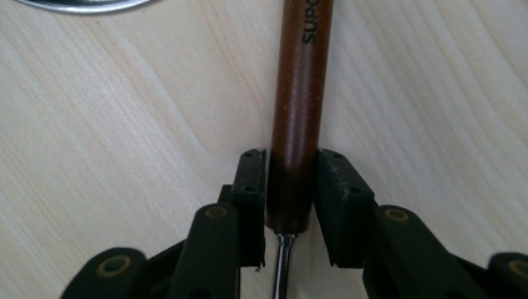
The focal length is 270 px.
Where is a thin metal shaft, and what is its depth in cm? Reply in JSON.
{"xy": [287, 239], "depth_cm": 9.2}
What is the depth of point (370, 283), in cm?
6.8
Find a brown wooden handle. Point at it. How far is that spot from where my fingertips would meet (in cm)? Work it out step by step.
Where the fingertips would meet: pixel (284, 170), depth ≈ 11.2 cm
Brown wooden handle: pixel (306, 16), depth ≈ 7.9 cm
Ahead = object depth - fingertip depth = 7.9 - 11.2 = -3.3 cm
Right of the fingertips ≈ 0.4 cm
Down from the fingertips ≈ -4.7 cm
Total distance = √(ahead² + right² + down²) = √((-3.3)² + 0.4² + (-4.7)²) = 5.8 cm
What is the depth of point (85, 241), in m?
0.117
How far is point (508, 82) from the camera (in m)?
0.110
